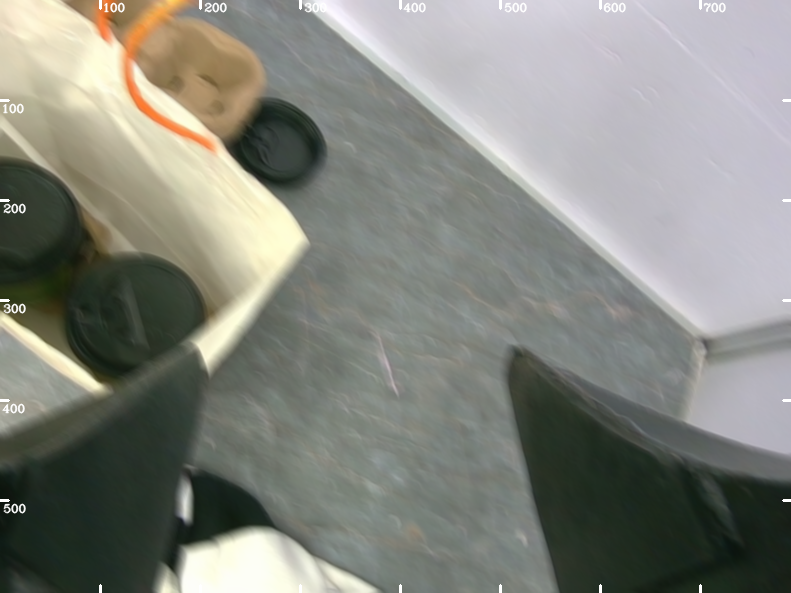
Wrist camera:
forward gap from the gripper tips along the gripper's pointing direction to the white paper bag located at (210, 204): 166 mm.
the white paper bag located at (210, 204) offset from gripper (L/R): Left: 88 mm.
